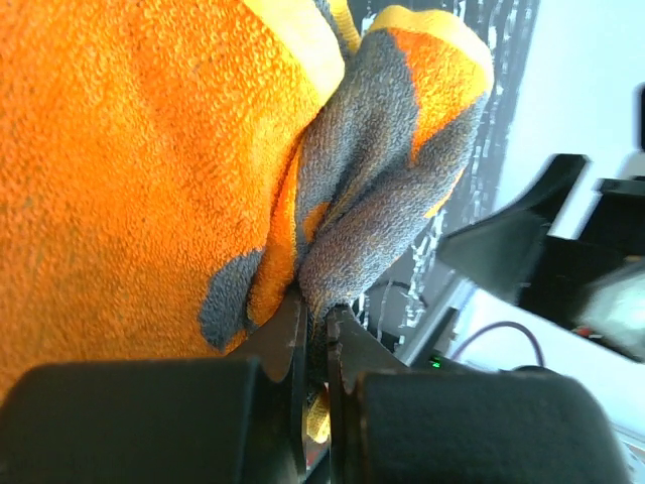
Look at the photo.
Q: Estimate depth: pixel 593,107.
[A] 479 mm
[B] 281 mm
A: [A]
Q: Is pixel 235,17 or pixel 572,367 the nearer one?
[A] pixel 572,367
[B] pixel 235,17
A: [B]
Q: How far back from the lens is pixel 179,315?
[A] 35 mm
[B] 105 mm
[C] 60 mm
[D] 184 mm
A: [B]
